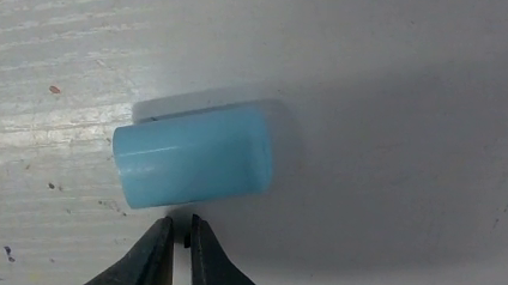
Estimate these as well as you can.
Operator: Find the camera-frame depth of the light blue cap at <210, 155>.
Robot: The light blue cap at <210, 155> sits about 12.6cm away.
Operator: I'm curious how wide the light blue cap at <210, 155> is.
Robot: About 2.4cm across.
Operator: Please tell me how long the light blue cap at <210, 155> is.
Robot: 4.2cm, roughly.
